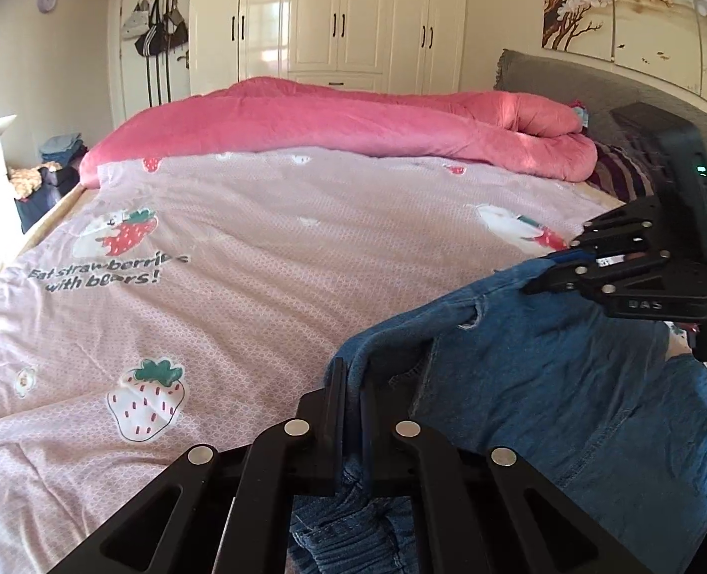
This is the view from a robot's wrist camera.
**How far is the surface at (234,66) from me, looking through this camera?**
Looks like 73in.

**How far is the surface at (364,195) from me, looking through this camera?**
Looks like 13in.

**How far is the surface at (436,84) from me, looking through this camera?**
Looks like 90in.

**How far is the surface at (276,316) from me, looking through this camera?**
Looks like 7in.

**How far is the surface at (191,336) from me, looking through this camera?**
Looks like 7in.

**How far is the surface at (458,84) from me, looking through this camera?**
Looks like 91in.

